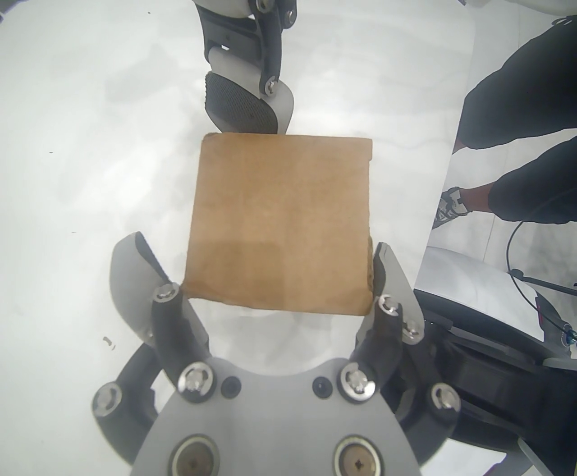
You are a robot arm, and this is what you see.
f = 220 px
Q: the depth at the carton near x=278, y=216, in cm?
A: Roughly 9.9 centimeters
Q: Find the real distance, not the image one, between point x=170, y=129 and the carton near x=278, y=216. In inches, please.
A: Roughly 6.1 inches
